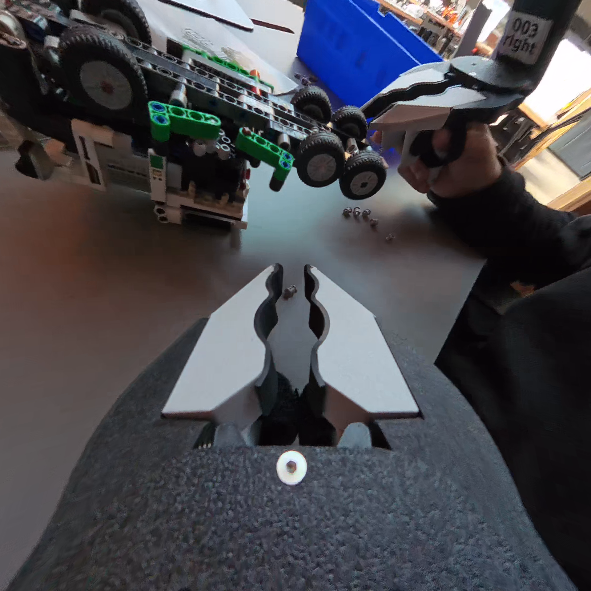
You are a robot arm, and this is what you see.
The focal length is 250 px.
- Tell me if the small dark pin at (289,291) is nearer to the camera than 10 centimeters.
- no
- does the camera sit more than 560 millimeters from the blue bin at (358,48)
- no
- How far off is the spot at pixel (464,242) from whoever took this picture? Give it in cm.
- It's roughly 37.6 centimeters from the lens.
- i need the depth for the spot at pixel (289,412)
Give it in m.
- Maybe 0.155 meters.
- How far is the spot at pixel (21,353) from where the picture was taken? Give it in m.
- It's about 0.119 meters away.
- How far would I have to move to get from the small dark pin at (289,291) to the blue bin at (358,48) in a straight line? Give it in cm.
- The distance is about 43.9 centimeters.
